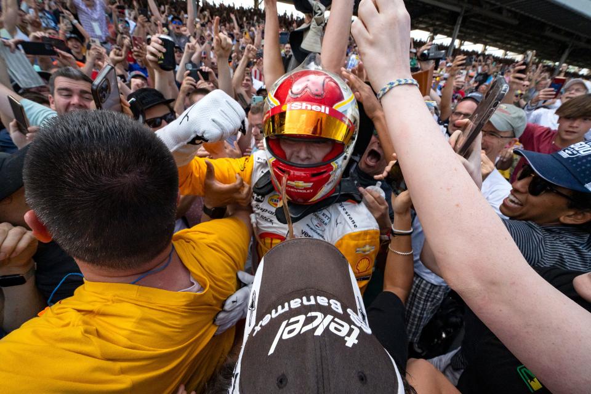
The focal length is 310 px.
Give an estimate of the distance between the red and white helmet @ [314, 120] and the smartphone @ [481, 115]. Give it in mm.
278 mm

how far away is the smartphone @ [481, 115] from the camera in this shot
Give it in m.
0.444 m

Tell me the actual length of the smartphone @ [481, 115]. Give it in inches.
5.1 in

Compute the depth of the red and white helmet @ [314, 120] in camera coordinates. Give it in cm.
59.9 cm

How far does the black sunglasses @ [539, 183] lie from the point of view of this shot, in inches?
24.5 in

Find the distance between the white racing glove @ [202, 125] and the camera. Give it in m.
0.572 m

